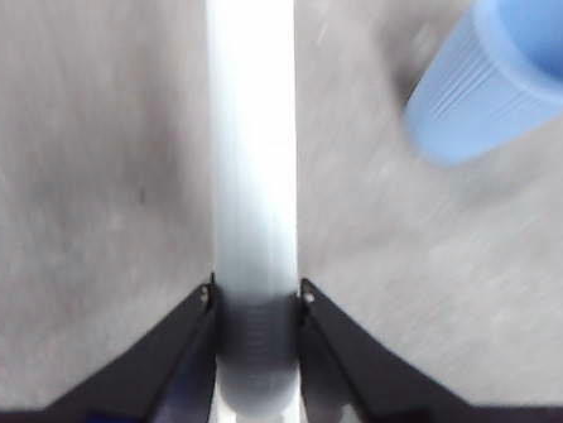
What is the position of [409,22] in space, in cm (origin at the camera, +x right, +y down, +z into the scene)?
(9.2, -13.6, 41.0)

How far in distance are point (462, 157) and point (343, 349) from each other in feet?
0.95

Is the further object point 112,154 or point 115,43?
point 115,43

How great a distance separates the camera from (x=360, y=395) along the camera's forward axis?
84 mm

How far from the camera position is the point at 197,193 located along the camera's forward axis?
0.33m

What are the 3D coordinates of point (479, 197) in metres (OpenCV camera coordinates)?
(0.126, -0.009, 0.373)

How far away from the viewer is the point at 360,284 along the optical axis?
333mm

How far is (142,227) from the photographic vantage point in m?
0.31

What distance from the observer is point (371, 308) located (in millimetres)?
331

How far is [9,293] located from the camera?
283mm

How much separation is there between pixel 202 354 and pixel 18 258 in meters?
0.21

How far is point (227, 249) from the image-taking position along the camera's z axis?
0.12 m

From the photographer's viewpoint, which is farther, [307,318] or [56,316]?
[56,316]

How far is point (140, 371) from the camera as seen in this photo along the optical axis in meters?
0.09

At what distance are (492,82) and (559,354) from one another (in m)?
0.17

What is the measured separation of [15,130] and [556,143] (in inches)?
13.72

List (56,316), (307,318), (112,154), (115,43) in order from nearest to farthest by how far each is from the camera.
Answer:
(307,318) < (56,316) < (112,154) < (115,43)

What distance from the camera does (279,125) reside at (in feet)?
0.36

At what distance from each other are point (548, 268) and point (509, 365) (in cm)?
7.0

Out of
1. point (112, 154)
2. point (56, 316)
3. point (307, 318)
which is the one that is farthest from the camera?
point (112, 154)

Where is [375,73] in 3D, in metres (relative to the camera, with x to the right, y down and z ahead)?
(0.064, -0.093, 0.387)

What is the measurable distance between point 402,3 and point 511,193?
156 millimetres
